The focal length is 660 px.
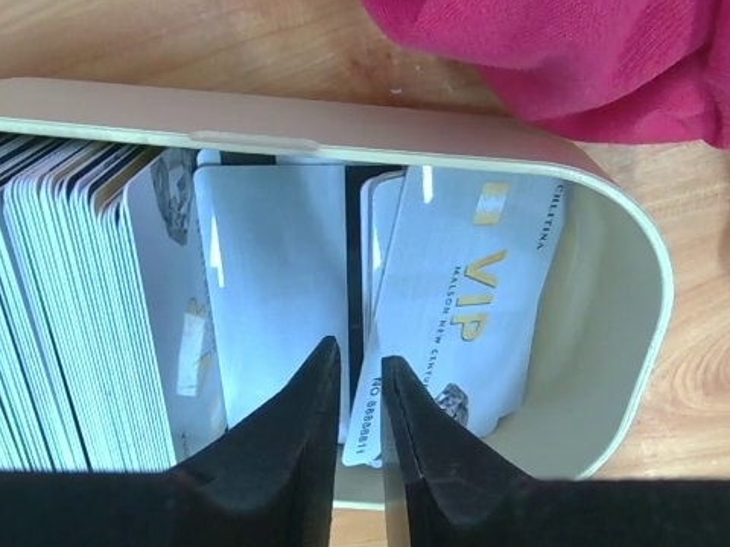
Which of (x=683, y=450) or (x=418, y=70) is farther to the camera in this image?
(x=683, y=450)

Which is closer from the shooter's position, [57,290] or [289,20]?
[57,290]

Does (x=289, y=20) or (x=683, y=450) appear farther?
(x=683, y=450)

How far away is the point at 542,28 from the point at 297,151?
0.051 meters

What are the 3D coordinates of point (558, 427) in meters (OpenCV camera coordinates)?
(0.055, 0.044, 0.186)

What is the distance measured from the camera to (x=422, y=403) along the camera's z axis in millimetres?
108

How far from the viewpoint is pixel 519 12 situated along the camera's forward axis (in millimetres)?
101

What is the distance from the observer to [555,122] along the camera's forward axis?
139mm

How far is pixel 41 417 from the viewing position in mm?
143

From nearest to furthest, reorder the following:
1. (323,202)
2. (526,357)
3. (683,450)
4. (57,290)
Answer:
1. (57,290)
2. (323,202)
3. (526,357)
4. (683,450)

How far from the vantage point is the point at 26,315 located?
0.421ft

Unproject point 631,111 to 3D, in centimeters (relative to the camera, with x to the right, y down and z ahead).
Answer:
(5.2, -3.1, 12.7)

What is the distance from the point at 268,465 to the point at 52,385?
78 mm

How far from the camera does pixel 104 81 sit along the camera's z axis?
0.166 meters

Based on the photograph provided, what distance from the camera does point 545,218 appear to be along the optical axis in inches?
6.48

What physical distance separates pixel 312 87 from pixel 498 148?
0.180ft

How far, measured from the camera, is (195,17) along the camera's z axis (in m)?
0.158

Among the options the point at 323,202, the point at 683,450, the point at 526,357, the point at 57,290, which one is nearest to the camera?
the point at 57,290

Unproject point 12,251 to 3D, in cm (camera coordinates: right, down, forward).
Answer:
(-6.6, -0.4, 12.2)

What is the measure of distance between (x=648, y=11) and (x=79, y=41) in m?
0.129

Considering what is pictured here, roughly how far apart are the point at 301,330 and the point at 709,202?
118 mm

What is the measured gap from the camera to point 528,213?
162 millimetres

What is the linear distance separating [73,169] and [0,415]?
6.1 cm
